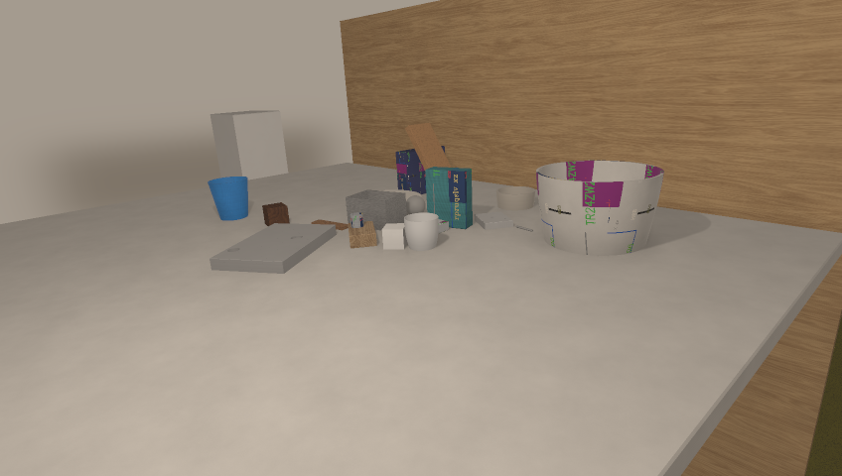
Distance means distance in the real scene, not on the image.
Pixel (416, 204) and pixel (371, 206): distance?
11.1 centimetres
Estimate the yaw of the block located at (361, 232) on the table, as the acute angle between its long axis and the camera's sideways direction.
81°
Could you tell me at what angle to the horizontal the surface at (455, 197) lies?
90°
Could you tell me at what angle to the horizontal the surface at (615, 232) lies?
81°
